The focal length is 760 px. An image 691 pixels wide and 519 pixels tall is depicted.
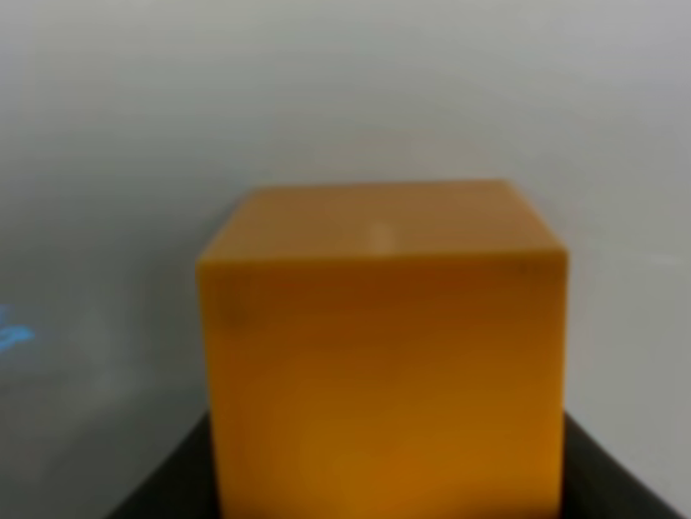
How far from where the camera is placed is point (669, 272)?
0.512 feet

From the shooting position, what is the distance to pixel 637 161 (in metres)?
0.154

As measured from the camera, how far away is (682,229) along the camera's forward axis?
6.12 inches

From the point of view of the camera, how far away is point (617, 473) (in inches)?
4.19

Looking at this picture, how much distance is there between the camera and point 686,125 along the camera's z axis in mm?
153

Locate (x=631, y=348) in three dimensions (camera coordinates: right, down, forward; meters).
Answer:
(0.059, 0.018, 0.158)

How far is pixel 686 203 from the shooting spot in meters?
0.155

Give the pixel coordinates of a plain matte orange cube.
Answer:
(382, 369)

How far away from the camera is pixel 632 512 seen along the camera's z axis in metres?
0.099

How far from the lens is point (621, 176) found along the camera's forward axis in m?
0.154
